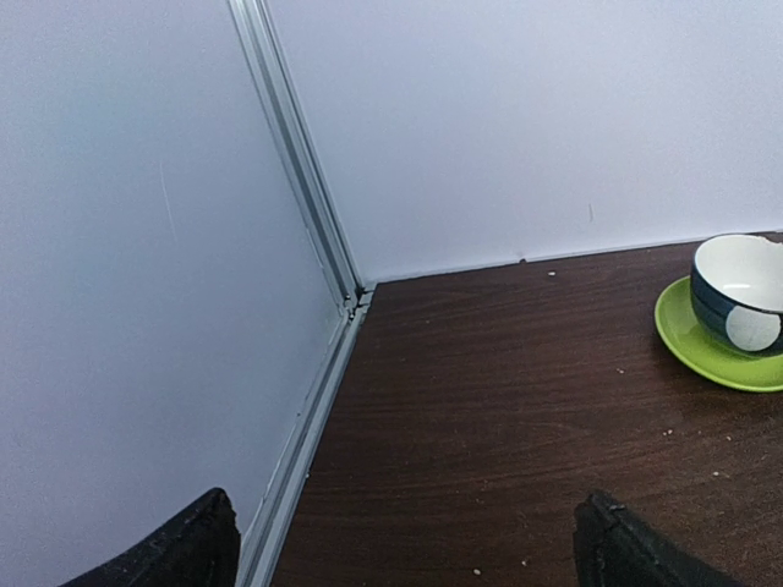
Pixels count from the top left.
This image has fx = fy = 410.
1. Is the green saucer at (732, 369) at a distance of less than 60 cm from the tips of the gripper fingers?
Yep.
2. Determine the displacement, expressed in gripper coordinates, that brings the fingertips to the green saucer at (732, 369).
Right 24.4 cm, down 5.4 cm, forward 13.5 cm.
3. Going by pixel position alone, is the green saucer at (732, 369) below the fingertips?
Nope.
